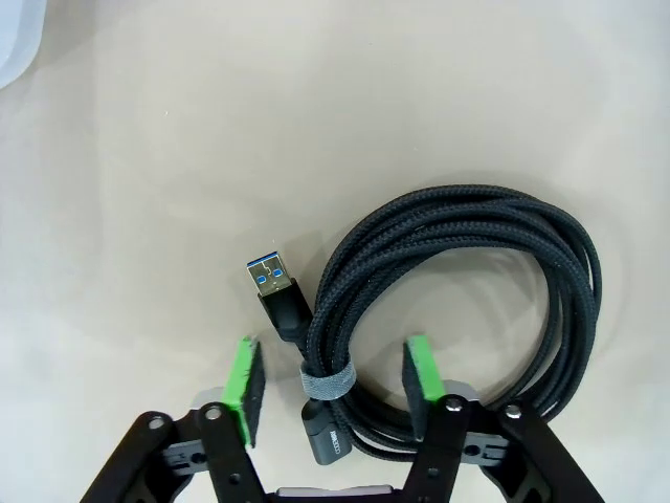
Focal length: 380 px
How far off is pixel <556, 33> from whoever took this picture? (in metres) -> 0.113
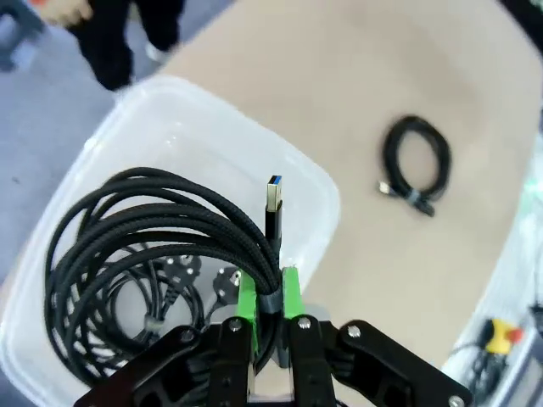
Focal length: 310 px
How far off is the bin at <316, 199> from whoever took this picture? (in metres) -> 0.271
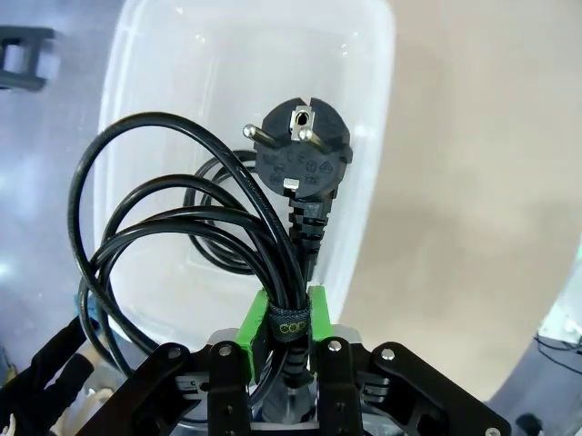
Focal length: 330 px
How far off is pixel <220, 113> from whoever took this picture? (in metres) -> 0.318
